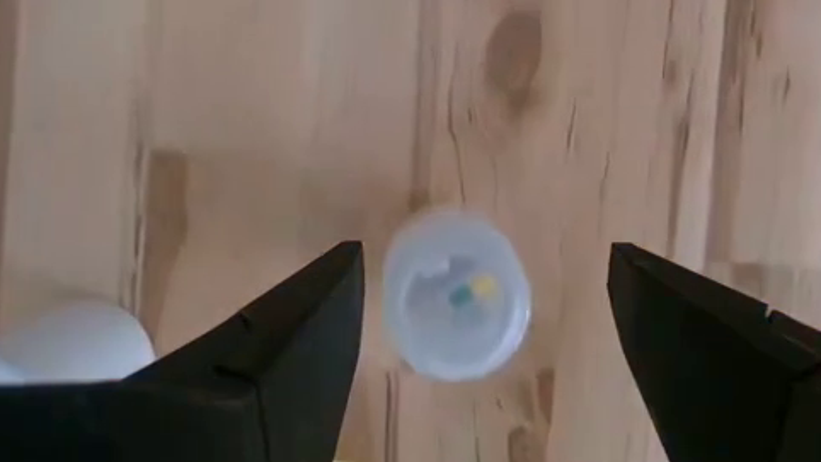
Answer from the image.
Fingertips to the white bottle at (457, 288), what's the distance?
From the fingertips, the distance to the white bottle at (457, 288) comes to 0.9 centimetres.
